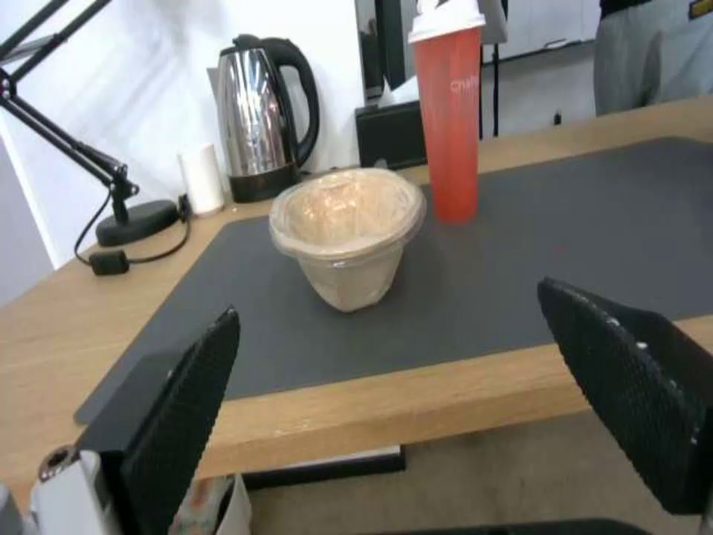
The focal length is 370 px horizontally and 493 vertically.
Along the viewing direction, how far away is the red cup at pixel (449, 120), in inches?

About 17.0 inches

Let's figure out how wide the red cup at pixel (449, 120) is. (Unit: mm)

About 66 millimetres

